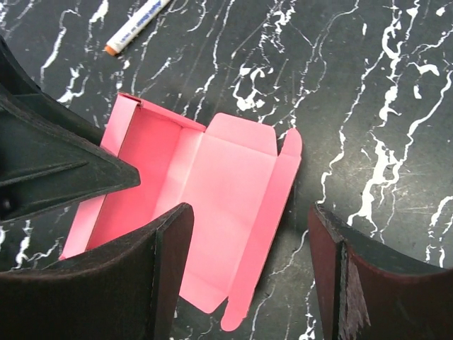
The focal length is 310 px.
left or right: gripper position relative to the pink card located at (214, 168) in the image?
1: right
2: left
1
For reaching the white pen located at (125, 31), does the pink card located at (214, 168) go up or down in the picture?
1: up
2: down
1
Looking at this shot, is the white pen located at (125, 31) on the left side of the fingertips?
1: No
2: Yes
2
